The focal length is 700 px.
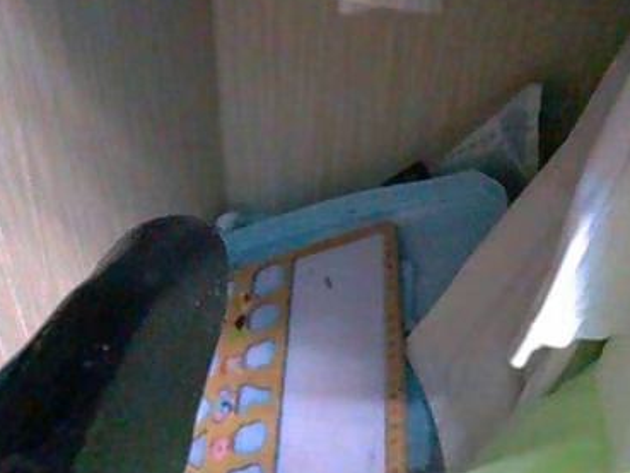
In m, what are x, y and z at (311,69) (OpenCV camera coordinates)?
(-0.002, -0.133, 0.557)

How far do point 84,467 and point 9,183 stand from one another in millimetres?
342

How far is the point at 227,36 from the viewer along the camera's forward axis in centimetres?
56.4

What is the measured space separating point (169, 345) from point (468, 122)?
482 millimetres

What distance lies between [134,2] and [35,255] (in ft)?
0.55

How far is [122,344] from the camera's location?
7.0cm

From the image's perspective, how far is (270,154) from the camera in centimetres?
62.9

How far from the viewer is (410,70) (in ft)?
1.72

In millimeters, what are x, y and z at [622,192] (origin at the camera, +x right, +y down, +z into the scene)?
(98, -14, 213)

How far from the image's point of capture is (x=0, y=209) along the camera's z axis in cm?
37.1

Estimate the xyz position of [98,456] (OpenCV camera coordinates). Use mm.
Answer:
(-19, 20, 65)

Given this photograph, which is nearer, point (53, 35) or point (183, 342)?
point (183, 342)

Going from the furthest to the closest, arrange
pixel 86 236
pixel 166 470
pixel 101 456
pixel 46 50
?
pixel 86 236 > pixel 46 50 > pixel 166 470 > pixel 101 456

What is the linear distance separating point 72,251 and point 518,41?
32.4 centimetres

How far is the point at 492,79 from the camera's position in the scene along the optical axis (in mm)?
502

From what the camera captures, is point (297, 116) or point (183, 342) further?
point (297, 116)

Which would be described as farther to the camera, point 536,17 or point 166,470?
point 536,17

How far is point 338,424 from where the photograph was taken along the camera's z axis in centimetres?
50.7

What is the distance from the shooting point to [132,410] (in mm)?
72

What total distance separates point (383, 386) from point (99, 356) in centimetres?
45.7

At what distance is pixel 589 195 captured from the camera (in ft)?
0.75

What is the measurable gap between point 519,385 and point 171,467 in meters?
0.34

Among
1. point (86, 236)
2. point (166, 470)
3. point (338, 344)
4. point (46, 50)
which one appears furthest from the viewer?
point (338, 344)
